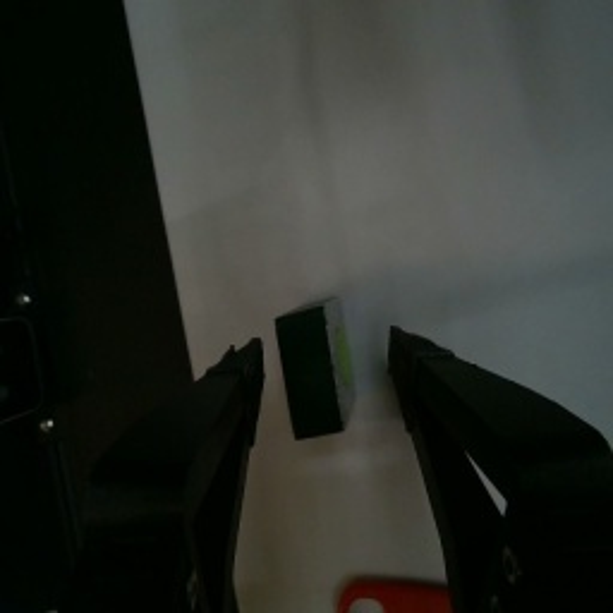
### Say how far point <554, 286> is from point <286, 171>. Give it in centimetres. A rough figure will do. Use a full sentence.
The segment joining point <554, 286> and point <286, 171> has a length of 12 cm.

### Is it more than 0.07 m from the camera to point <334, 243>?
yes

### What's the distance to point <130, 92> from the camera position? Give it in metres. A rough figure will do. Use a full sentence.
In this image, the depth of point <130, 92> is roughly 0.19 m.

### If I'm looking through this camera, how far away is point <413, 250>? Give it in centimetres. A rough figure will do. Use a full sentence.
In this image, the depth of point <413, 250> is roughly 16 cm.

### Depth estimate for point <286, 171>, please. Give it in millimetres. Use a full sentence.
The camera sees point <286, 171> at a depth of 171 mm.

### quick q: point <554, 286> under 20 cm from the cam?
yes

